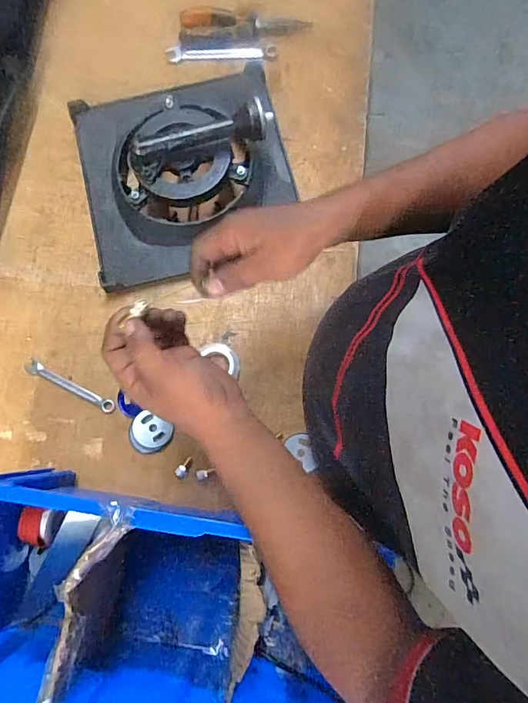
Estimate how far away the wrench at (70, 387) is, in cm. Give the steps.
Opposite edges: (27, 364), (115, 410)
Actual size across the line of sight ~ 13.5 cm
Size in the image = sqrt((115 - 27)**2 + (410 - 364)**2) = 99 px
Focal length ~ 440 px
Depth = focal length * actual size / size in the image = 440 * 13.5 / 99 = 60.0 cm
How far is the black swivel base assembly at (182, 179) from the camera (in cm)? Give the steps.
Opposite edges: (87, 200), (288, 160)
Actual size across the line of sight ~ 28.5 cm
Size in the image = sqrt((288 - 87)**2 + (200 - 160)**2) = 205 px
Depth = focal length * actual size / size in the image = 440 * 28.5 / 205 = 61.2 cm
